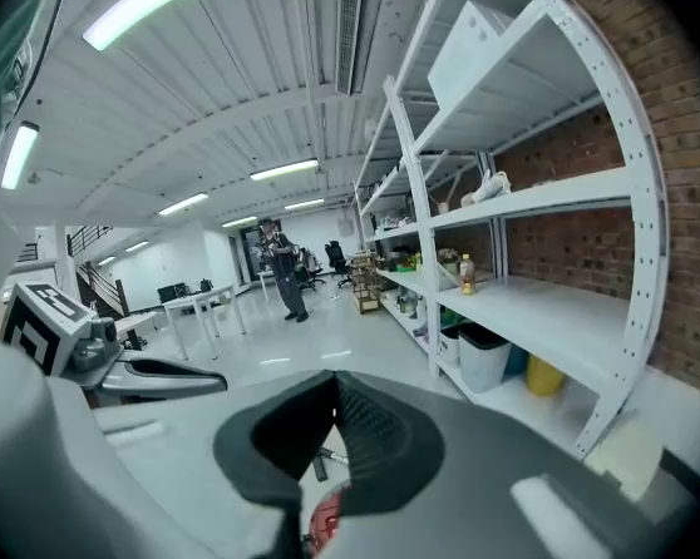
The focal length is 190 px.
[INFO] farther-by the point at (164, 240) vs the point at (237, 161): 5.4 ft
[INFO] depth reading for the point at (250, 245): 17.2 ft
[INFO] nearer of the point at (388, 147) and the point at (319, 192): The point at (388, 147)
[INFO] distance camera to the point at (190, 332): 9.1 ft
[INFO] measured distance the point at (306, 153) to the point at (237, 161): 4.2 ft
